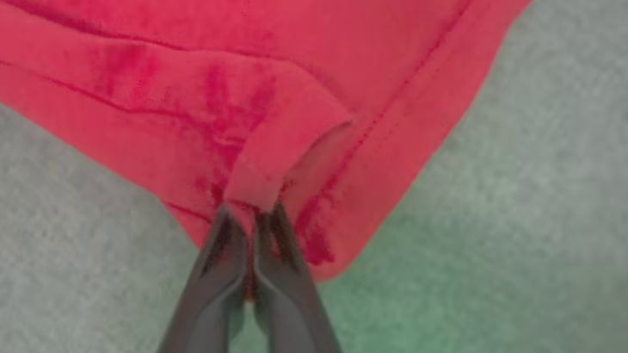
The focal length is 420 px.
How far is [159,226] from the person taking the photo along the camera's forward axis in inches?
4.67

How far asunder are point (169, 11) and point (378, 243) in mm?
87

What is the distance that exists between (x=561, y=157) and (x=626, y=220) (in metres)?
0.026

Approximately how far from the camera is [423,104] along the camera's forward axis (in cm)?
11.2

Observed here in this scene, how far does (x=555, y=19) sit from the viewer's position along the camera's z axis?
5.24 inches

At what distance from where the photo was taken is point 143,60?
0.343 feet

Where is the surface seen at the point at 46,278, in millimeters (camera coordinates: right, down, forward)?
(-78, 31, 115)

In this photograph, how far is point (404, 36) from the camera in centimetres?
11.2

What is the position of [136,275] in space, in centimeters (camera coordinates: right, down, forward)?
(-5.1, 2.9, 11.8)

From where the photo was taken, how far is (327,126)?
0.105 meters

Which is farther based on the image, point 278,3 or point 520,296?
point 520,296

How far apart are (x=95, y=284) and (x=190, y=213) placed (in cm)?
3.9

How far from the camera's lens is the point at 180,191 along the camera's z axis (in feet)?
0.352

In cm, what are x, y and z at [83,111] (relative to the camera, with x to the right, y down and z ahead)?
(-6.3, -1.7, 10.6)

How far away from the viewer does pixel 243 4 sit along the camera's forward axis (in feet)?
0.359

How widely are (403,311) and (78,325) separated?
0.304 feet

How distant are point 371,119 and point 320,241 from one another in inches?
1.32

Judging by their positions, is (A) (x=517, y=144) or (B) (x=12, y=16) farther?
(A) (x=517, y=144)

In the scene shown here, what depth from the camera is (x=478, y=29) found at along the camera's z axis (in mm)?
112

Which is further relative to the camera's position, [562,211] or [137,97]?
[562,211]

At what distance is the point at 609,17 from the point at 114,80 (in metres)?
0.145
